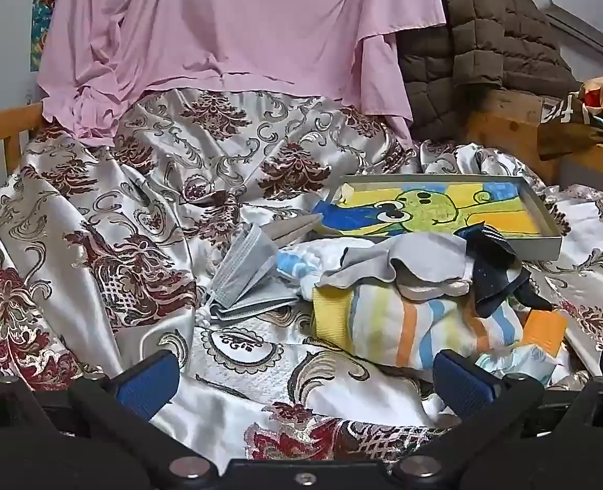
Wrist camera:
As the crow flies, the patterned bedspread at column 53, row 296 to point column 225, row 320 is 16 cm.
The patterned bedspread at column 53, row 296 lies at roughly 26 cm from the camera.
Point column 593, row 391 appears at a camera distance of 7 cm.
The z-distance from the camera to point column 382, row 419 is 24 cm.
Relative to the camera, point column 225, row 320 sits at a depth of 35 cm.
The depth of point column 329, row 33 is 117 cm.
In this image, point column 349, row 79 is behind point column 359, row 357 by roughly 81 cm.
